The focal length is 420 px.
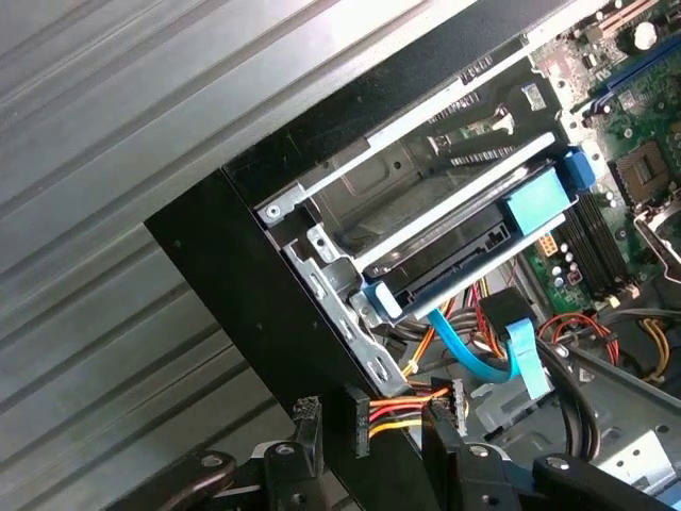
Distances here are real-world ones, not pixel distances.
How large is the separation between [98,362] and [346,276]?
0.258 metres

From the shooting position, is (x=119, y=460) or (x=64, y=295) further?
(x=119, y=460)

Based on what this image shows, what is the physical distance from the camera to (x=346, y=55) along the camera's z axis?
12.86 inches

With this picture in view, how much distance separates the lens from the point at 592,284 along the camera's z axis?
14.08 inches

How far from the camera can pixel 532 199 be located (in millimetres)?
192

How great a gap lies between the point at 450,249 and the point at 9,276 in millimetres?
331

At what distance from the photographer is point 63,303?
32.9cm

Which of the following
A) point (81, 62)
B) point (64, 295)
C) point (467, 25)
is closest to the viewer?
point (467, 25)

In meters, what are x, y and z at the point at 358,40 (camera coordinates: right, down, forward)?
(0.014, -0.171, 0.326)

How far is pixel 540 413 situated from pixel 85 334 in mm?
390

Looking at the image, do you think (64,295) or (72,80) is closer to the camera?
(72,80)

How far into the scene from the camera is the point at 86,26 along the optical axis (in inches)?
11.80

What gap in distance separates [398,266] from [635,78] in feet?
0.986

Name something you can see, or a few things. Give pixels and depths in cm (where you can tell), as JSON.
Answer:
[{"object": "blue data cable", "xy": [454, 343]}, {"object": "black power connector", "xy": [355, 422], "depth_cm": 16.4}, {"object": "disk", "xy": [468, 246], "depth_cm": 19.6}]

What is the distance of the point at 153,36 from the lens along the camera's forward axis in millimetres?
307

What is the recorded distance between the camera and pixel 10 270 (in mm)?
320

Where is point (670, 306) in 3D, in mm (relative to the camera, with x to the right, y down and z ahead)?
(303, 41, 381)

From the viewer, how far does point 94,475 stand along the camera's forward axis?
0.353 m
